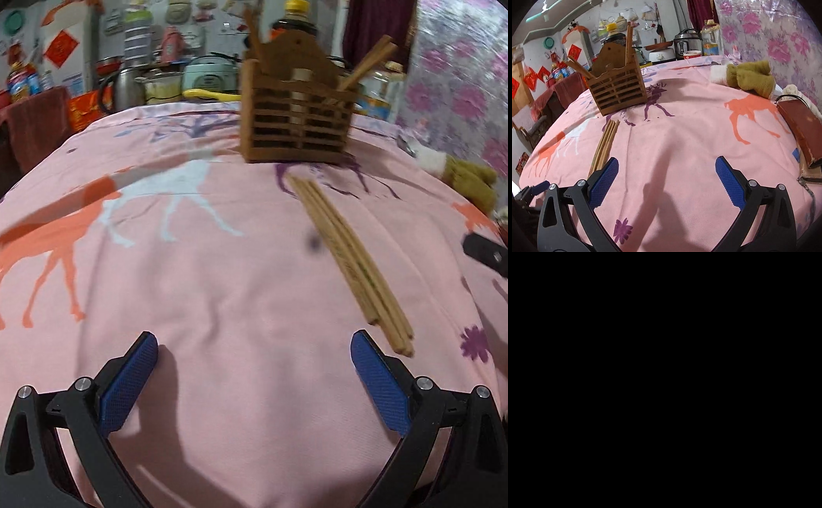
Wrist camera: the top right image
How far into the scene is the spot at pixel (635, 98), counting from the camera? ~30.1 centimetres.
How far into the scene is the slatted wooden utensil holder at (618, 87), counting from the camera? ~27.5 centimetres.
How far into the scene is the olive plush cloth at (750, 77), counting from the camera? ~21.5 centimetres.
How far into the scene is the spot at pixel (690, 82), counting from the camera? ~33.9 centimetres.
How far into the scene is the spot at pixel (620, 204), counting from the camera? ~11.5 centimetres.
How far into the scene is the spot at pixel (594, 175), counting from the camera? ~7.5 centimetres.
